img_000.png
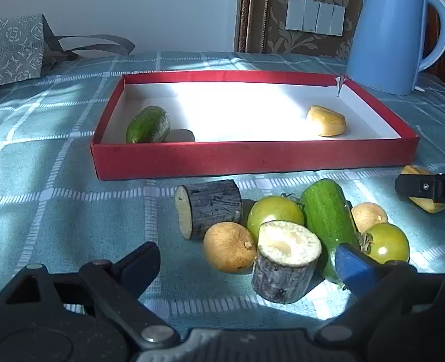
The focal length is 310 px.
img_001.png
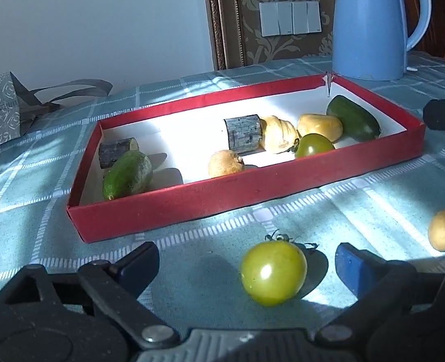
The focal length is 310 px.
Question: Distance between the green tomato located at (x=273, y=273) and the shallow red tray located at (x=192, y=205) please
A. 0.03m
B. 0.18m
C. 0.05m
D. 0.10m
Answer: D

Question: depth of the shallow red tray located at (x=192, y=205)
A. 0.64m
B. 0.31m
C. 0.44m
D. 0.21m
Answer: D

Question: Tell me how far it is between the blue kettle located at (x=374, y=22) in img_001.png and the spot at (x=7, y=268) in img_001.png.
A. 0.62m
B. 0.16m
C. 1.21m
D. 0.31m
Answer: A

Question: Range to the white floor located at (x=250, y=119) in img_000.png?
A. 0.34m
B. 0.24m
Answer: A

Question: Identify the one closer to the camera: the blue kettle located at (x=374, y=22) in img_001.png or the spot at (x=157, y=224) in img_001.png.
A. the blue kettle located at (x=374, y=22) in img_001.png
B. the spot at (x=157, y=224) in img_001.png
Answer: B

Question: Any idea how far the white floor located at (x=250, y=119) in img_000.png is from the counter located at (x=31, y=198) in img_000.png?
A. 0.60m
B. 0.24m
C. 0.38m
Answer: B

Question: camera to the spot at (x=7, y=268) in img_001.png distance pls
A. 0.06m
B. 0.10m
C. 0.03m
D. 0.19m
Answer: D

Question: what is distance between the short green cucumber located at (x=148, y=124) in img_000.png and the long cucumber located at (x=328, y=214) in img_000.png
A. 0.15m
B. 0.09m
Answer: A

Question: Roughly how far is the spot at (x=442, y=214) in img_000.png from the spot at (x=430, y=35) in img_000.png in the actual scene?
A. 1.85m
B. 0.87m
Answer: B

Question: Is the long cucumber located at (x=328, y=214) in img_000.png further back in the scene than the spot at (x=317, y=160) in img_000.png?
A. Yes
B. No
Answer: B

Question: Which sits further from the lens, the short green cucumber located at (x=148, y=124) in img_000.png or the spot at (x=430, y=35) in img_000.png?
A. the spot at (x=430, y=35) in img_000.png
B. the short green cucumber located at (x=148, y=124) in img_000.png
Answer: A

